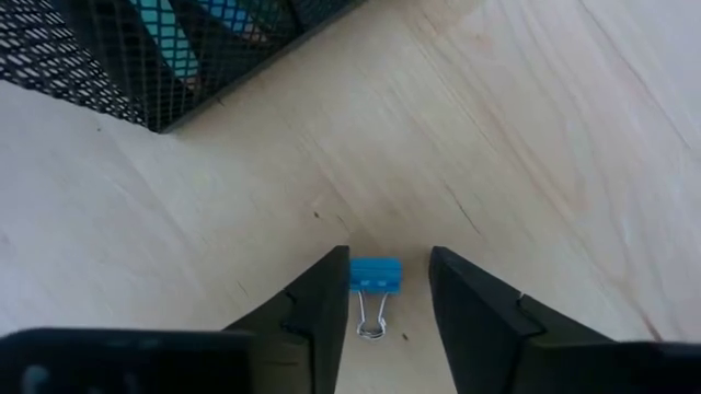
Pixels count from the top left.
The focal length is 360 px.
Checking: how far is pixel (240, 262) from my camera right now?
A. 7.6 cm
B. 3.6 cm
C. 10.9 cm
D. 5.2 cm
C. 10.9 cm
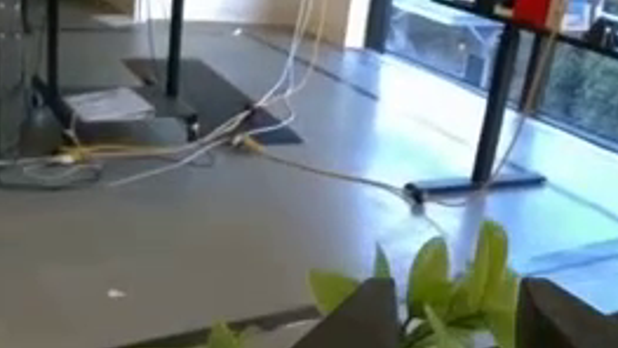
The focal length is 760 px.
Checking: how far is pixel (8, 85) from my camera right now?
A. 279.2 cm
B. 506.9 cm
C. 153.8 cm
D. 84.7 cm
A. 279.2 cm
